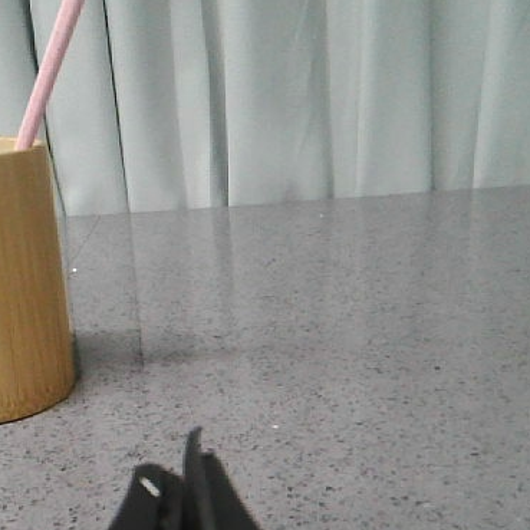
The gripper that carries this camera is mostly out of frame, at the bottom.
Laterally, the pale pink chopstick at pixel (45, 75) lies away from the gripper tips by 58 millimetres left.
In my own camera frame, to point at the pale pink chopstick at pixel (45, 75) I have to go up.
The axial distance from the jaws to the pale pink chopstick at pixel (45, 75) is 232 millimetres.
